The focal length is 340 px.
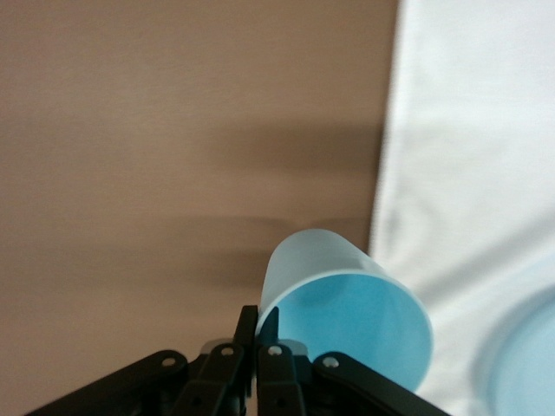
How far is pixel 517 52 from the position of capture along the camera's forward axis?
219 millimetres

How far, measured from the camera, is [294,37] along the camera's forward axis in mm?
210

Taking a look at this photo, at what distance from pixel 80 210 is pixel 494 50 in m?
0.30

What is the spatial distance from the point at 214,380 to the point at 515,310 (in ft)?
0.87

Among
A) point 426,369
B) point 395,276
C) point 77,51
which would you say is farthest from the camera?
point 395,276

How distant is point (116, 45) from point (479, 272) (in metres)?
0.30

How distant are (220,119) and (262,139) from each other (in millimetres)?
30

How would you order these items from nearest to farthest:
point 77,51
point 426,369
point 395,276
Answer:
point 426,369 → point 77,51 → point 395,276

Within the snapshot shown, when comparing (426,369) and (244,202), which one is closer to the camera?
(426,369)

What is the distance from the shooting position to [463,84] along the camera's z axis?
0.22 meters

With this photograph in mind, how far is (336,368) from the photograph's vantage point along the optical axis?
0.350 ft

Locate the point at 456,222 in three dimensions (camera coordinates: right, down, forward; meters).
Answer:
(0.129, 0.008, 0.244)

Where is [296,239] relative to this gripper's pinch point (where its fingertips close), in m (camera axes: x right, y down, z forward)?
(0.020, -0.044, 0.051)

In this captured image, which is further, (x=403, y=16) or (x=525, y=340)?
(x=525, y=340)

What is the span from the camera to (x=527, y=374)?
0.27 meters

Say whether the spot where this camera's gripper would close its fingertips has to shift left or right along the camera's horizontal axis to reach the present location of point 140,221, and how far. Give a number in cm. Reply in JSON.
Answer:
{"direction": "left", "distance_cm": 8.6}

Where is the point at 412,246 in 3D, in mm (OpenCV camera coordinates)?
(97, 26, 246)

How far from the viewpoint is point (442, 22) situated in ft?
0.70

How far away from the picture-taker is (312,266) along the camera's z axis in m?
0.15

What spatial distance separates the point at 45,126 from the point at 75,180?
0.123 ft

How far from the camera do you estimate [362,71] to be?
0.712 ft

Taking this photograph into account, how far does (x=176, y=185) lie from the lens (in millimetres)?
227

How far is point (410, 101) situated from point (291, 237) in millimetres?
120

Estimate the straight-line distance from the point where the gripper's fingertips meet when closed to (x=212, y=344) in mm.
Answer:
41

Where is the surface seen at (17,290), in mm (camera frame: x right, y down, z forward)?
(-187, 56, 237)

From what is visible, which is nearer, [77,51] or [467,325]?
[77,51]

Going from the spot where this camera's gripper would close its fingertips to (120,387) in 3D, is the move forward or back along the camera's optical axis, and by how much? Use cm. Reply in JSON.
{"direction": "back", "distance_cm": 6.7}
